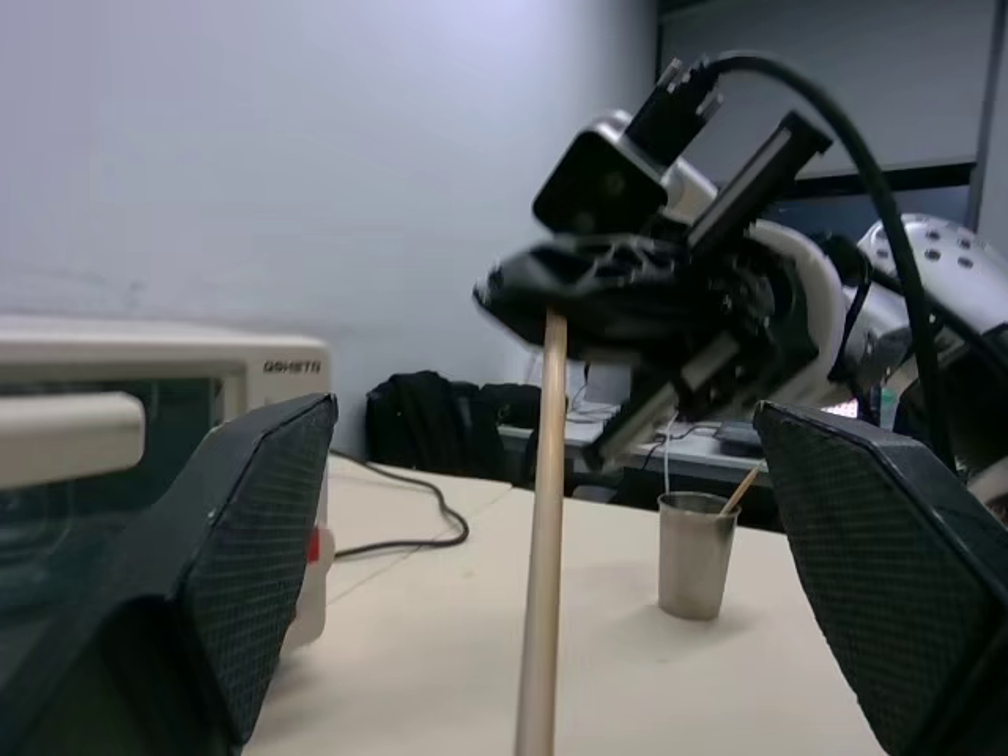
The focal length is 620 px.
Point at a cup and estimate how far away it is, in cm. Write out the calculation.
Location: (695, 542)
Edges: (698, 493), (698, 619)
Apparent span = 619 - 493 = 126 px
Real span ≈ 10.2 cm
Depth = focal length · real span / apparent span = 620 · 10.2 / 126 = 50.2 cm
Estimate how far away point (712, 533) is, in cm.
46.3
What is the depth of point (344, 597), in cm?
44.3
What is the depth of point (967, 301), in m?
0.24
